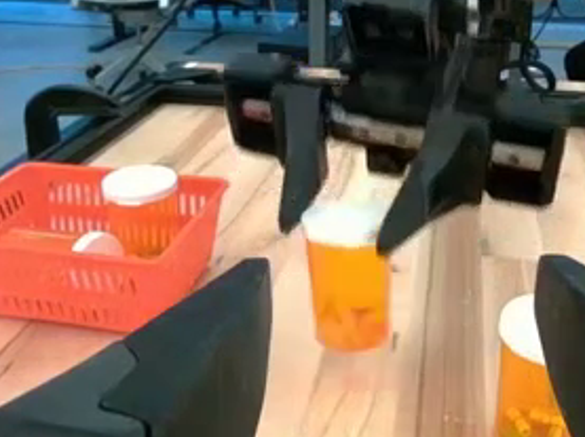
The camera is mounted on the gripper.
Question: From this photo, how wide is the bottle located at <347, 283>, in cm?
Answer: Approx. 3.9 cm

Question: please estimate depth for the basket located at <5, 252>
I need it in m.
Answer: Approx. 0.367 m

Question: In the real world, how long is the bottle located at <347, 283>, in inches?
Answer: Approx. 3.1 in

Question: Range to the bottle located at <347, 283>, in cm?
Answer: Approx. 33.1 cm

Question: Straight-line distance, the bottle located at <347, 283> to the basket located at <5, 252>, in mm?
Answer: Approx. 189 mm

